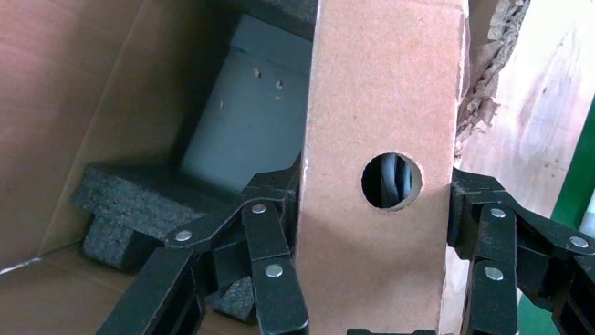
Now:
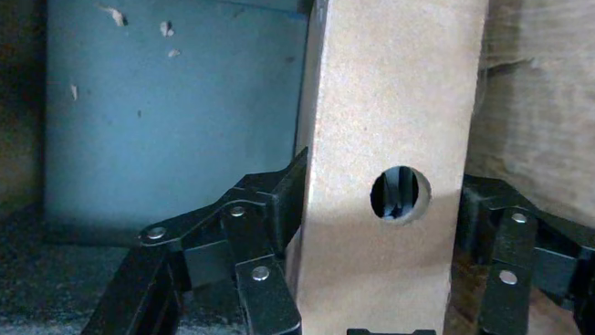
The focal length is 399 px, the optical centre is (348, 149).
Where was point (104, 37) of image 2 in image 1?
[246, 81]
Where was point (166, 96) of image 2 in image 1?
[266, 119]
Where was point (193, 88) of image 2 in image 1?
[282, 119]
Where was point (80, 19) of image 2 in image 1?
[238, 69]
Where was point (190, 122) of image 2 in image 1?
[274, 137]
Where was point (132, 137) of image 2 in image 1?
[241, 136]
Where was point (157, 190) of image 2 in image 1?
[243, 169]
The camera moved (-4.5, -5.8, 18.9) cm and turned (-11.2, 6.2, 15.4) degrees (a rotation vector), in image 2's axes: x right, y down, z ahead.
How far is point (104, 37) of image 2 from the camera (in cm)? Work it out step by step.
In image 1: (246, 81)
Lens distortion: small
Without the rotation = (246, 81) rotated by (11.2, -6.2, -15.4) degrees = (166, 33)
Disparity in x = 166 - 104 = 62 px
Pixels from centre = 166 - 348 = -182 px
Depth = (focal length * move right - pixels from centre * move ahead) / disparity = (399 * (-4.5) - (-182) * 18.9) / 62 = (-1795.5 - (-3439.8)) / 62 = 1644.3 / 62 = 26.5 cm
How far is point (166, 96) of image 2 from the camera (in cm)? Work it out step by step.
In image 1: (266, 119)
Lens distortion: small
Without the rotation = (266, 119) rotated by (11.2, -6.2, -15.4) degrees = (201, 68)
Disparity in x = 201 - 166 = 35 px
Pixels from centre = 201 - 348 = -147 px
Depth = (focal length * move right - pixels from centre * move ahead) / disparity = (399 * (-4.5) - (-147) * 18.9) / 35 = (-1795.5 - (-2778.3)) / 35 = 982.8 / 35 = 28.1 cm
